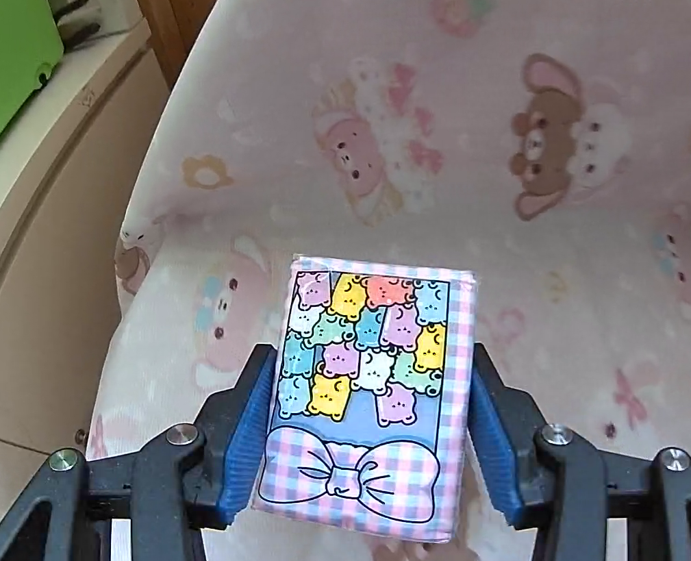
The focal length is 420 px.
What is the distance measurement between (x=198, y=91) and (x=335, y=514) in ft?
0.549

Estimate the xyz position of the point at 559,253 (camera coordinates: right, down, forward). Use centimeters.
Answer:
(11.7, -1.3, 21.0)

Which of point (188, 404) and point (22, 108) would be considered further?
point (22, 108)

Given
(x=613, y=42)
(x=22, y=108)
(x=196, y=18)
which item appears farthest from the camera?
(x=196, y=18)

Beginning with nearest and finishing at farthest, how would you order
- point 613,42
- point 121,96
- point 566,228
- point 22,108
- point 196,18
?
point 613,42 → point 566,228 → point 22,108 → point 121,96 → point 196,18

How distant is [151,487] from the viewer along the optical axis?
0.064 m

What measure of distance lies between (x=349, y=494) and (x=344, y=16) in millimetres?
165

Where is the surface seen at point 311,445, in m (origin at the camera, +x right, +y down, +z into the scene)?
(-0.008, 0.040, 0.097)

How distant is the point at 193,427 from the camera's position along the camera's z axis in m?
0.082

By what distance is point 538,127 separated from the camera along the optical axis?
17.6cm

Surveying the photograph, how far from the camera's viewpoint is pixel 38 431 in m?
0.287

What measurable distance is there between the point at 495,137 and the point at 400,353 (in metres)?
0.136

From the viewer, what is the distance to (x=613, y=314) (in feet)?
0.623

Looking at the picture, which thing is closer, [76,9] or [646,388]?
[646,388]

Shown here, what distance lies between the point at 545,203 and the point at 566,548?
0.200m

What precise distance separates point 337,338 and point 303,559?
4.51 inches

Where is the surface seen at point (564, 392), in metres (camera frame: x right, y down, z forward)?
(0.102, 0.055, 0.175)

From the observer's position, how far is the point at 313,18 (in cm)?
14.4

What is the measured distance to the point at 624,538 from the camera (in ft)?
0.443

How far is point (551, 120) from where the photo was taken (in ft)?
0.560

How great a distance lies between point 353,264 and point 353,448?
4.8 centimetres

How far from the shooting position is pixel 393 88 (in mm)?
176

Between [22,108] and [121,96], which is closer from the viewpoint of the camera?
[22,108]
